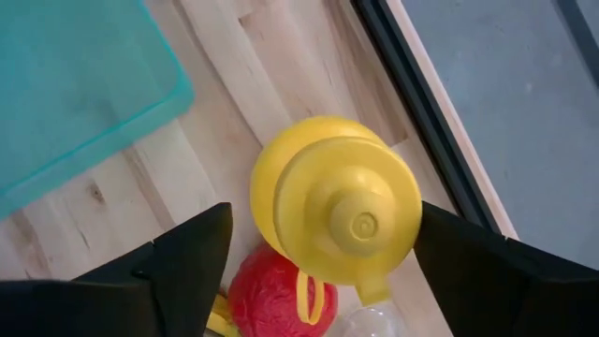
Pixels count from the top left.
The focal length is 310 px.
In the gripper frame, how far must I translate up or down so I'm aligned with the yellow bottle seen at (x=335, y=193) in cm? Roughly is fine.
up 2 cm

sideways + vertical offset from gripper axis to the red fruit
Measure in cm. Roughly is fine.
left 3 cm / down 9 cm

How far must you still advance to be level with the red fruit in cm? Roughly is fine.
~7 cm

